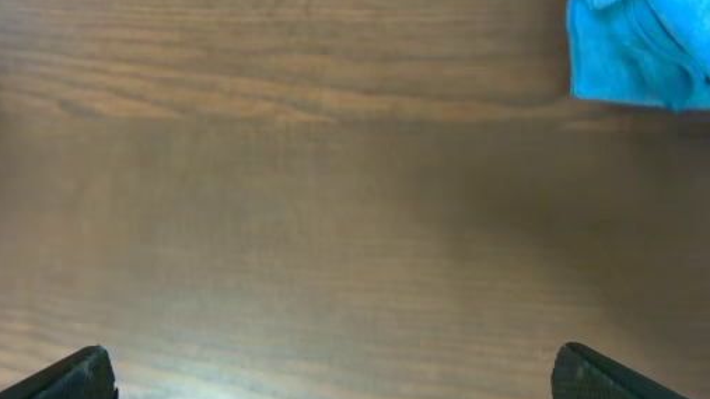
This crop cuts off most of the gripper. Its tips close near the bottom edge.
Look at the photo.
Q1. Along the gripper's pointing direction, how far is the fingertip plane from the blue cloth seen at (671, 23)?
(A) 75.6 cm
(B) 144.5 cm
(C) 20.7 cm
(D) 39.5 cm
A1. (C)

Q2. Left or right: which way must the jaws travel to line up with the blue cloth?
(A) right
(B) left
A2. (A)

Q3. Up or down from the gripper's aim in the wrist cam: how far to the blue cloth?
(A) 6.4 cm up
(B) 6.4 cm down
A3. (A)

